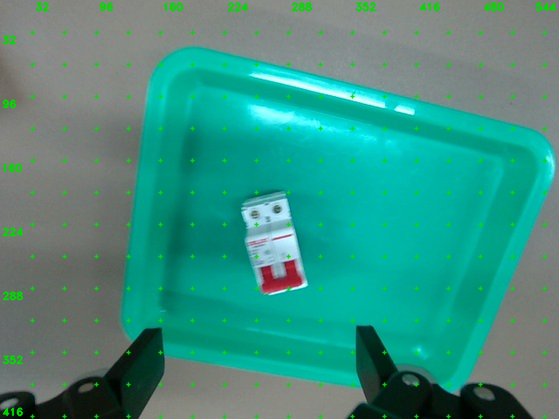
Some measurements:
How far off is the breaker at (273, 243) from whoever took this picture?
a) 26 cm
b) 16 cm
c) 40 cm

a

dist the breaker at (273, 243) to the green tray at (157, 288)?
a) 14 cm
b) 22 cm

a

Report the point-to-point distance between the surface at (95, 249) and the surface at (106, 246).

1 cm.

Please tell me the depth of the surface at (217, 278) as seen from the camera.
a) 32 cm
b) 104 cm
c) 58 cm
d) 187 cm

a

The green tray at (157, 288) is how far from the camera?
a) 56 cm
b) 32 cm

b

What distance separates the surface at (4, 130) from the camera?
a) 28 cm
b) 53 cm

a

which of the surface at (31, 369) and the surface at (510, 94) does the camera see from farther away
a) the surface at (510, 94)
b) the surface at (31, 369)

b

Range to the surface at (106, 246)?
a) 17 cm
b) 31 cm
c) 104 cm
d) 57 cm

b

